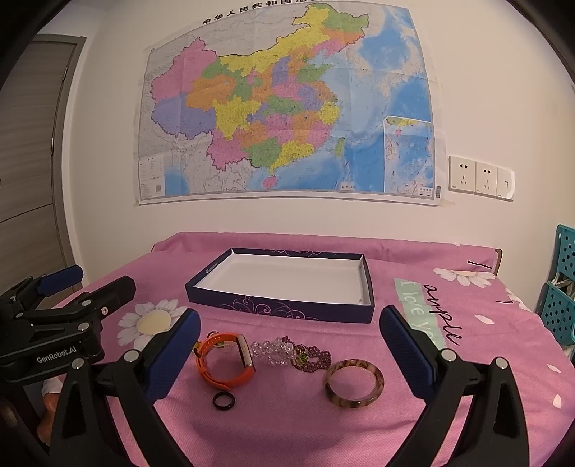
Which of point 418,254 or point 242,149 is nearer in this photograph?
point 418,254

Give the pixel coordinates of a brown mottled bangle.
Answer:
[332, 388]

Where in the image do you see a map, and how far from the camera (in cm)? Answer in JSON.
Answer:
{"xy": [288, 108], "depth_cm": 46.2}

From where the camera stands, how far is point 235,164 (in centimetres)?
54.2

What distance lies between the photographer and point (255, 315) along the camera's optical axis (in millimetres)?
321

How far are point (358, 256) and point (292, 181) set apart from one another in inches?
9.48

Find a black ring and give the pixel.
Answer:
[216, 401]

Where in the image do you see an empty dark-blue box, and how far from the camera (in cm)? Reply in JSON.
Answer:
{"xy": [280, 307], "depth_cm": 30.8}

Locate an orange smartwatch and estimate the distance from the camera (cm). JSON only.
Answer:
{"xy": [244, 377], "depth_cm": 19.3}

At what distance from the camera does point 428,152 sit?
42.3 centimetres

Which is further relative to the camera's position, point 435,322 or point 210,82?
point 210,82

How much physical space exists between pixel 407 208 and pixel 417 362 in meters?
0.503

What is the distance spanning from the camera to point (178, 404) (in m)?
0.160

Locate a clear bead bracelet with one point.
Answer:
(273,350)

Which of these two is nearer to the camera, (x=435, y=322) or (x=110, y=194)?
(x=435, y=322)

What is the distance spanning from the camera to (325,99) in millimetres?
437

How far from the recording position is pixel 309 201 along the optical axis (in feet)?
1.751

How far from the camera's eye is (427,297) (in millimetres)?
324

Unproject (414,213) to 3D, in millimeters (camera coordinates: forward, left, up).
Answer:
(480, -313, 87)

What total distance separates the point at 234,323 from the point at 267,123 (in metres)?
0.462

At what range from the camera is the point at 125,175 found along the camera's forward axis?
0.640 m

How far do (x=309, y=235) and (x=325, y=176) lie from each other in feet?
0.499

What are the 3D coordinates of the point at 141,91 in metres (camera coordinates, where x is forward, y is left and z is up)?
(0.521, 0.548, 0.587)
